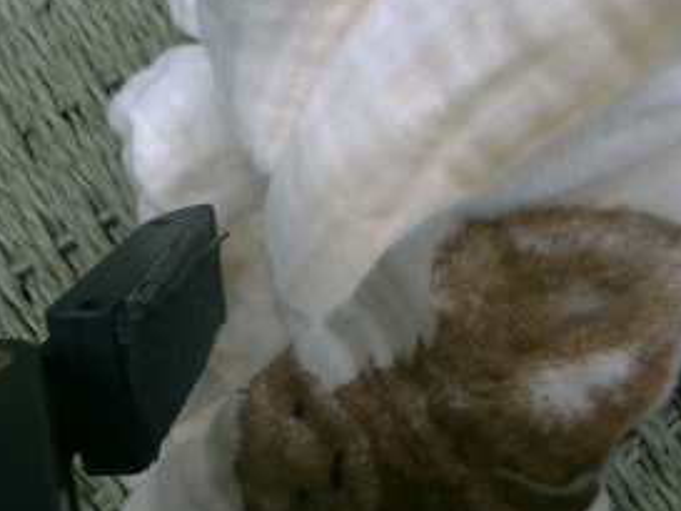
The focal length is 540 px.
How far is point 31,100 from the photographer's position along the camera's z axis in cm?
12.2

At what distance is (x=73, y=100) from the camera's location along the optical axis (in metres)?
0.121

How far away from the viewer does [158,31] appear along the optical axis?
0.120 metres

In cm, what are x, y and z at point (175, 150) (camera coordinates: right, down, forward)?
(-3.0, -1.9, 10.1)

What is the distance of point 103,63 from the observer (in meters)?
0.121

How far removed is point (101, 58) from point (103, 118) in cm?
1.4

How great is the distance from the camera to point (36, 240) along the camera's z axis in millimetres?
121

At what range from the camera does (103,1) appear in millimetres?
121

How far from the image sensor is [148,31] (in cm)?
12.0

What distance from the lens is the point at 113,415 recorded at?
0.069 m

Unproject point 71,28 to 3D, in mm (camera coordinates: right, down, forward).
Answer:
(-59, -50, 121)

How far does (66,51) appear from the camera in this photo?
12.1cm

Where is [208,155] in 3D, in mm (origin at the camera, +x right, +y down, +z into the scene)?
(-23, -18, 97)
